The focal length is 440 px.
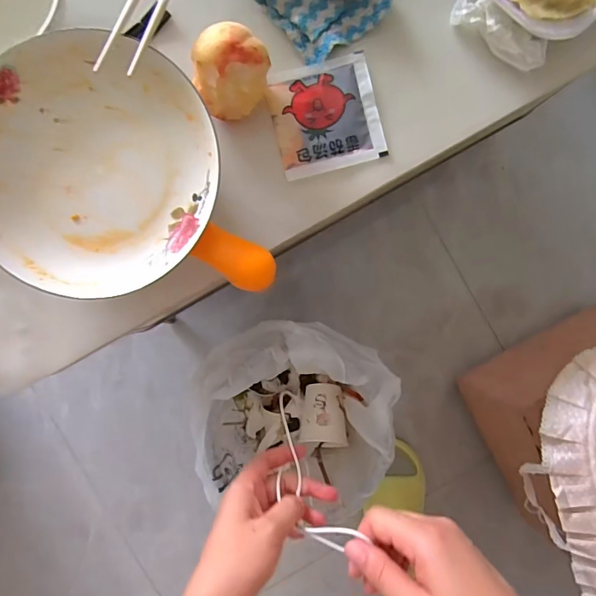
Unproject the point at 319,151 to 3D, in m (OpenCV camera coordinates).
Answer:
(0.018, -0.123, 0.367)

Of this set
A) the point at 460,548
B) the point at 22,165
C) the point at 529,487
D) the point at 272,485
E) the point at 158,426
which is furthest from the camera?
the point at 158,426

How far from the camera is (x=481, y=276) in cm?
84.2

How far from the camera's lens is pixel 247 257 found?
31.8 centimetres

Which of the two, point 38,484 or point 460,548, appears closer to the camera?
point 460,548

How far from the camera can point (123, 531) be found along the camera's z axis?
32.24 inches

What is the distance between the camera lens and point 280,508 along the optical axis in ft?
1.08

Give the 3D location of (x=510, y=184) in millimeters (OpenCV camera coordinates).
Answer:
(411, -219, 842)

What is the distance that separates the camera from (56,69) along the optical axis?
0.988 feet

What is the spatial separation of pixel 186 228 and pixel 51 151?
11.1 cm

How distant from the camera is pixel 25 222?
1.011 ft

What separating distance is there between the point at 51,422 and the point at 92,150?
678mm

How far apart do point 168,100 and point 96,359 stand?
0.62 m

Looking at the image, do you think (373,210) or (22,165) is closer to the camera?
(22,165)

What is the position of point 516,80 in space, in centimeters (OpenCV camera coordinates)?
(18.9, -18.8, 37.6)

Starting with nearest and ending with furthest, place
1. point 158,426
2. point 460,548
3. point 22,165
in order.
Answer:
1. point 460,548
2. point 22,165
3. point 158,426

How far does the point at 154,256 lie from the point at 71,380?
24.41 inches

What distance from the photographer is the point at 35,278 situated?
0.30 meters

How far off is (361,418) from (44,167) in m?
0.44

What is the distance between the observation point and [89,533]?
829mm

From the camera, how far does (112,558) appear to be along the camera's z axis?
2.718 feet

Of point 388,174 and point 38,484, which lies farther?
point 38,484

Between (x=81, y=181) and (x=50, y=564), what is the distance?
862 mm
